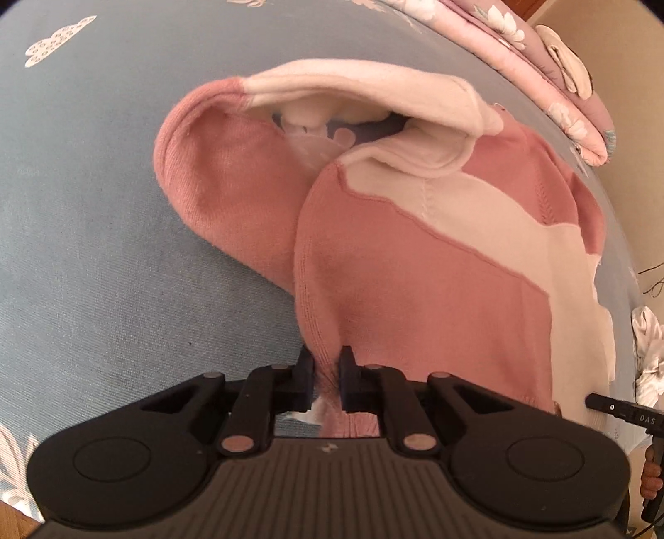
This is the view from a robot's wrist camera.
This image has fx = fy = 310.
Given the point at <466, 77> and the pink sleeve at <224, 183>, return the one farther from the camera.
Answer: point at <466, 77>
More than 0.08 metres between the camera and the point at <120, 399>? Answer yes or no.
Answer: yes
